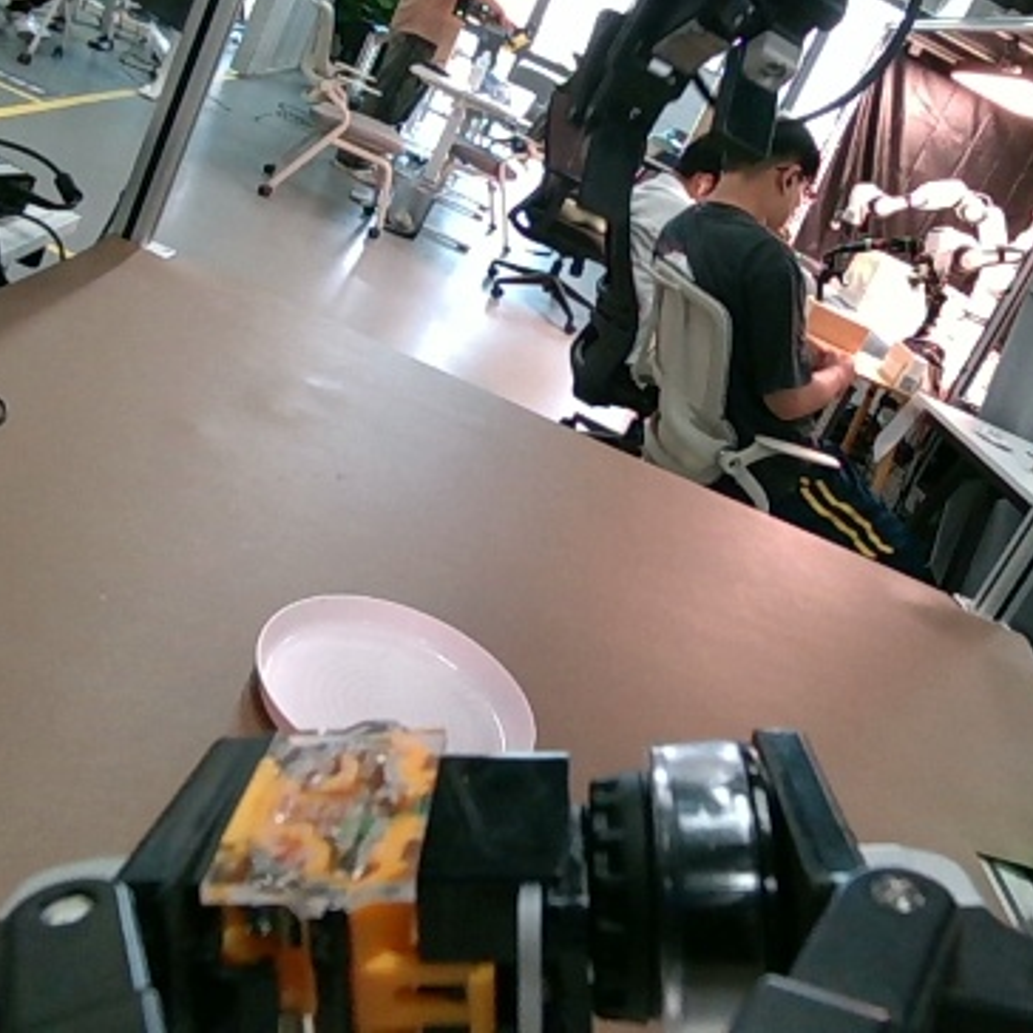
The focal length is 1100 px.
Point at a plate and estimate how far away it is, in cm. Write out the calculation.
Location: (341, 662)
Endpoints: (256, 652), (520, 690)
Size in pixels = sqrt((520 - 256)^2 + (690 - 652)^2) = 267 px
Real size ≈ 18.0 cm
Depth = focal length * real size / size in pixels = 1100 * 18.0 / 267 = 74.2 cm
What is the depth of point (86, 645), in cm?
63.9
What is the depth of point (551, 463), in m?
1.28
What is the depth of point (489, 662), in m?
0.77
